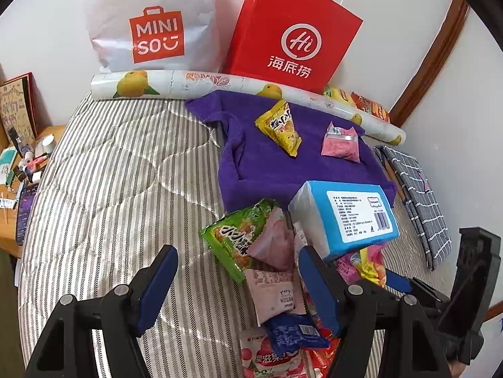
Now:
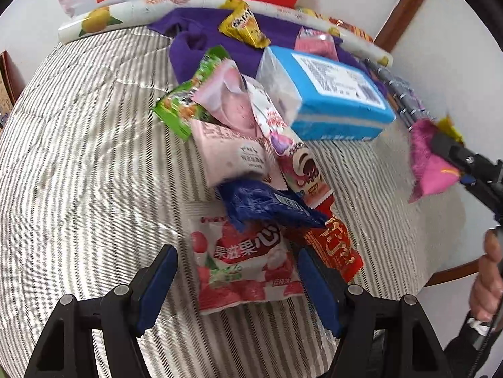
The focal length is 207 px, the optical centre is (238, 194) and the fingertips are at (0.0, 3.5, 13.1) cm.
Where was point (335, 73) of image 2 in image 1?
[358, 206]
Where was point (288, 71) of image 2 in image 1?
[321, 214]
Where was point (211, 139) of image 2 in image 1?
[260, 288]
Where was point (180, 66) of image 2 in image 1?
[228, 194]
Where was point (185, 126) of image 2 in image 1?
[238, 270]
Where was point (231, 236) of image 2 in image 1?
[266, 348]
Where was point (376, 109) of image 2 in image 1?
[385, 236]
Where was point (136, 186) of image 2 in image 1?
[196, 312]
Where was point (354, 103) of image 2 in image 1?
[368, 240]
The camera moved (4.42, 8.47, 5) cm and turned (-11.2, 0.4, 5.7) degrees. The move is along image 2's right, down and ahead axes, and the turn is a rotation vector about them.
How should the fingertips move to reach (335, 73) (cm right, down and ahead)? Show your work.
Match in image 1: (358, 206)
Lens distortion: too large to triangulate
Depth ≈ 17.5 cm
Right of the camera ≈ 10.4 cm
Down from the camera ≈ -12.9 cm
From the fingertips = (right, down, depth) - fingertips = (10.4, -12.9, 17.5) - (0.0, 3.5, 13.1) = (10.4, -16.4, 4.4) cm
Is that point where the fingertips would close? no
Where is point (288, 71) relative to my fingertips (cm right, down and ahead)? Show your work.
Match in image 1: (321, 214)
Lens distortion: too large to triangulate
Depth ≈ 15.3 cm
Right of the camera ≈ 4.3 cm
Down from the camera ≈ -10.6 cm
From the fingertips = (right, down, depth) - fingertips = (4.3, -10.6, 15.3) - (0.0, 3.5, 13.1) = (4.3, -14.1, 2.2) cm
Is that point where the fingertips would close? no
